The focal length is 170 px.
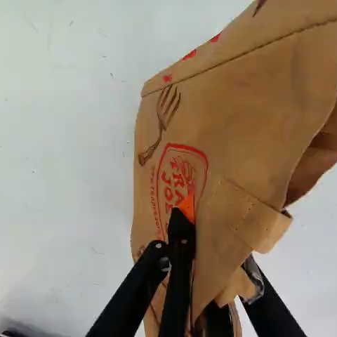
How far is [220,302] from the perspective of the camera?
8.2 cm

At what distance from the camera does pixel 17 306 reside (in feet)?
1.57

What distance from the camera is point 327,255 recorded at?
39.9 cm

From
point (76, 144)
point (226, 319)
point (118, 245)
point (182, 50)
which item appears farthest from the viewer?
point (118, 245)

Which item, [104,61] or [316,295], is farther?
[316,295]

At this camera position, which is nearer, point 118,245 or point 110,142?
point 110,142

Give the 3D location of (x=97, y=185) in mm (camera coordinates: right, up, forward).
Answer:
(-152, -38, 393)

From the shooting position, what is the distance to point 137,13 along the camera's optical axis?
31.8cm

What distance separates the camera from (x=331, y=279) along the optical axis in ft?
1.37

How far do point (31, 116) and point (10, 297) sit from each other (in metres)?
0.47

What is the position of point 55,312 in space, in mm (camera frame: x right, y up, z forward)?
(-303, -387, 475)

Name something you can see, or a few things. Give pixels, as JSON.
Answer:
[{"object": "bag", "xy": [245, 126]}]

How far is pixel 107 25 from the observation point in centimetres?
32.6

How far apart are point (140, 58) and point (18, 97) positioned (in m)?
0.24

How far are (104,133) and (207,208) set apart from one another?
0.33 meters

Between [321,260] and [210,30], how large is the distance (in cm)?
64.1

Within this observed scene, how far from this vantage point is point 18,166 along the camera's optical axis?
393 millimetres

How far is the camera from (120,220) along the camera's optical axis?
1.339ft
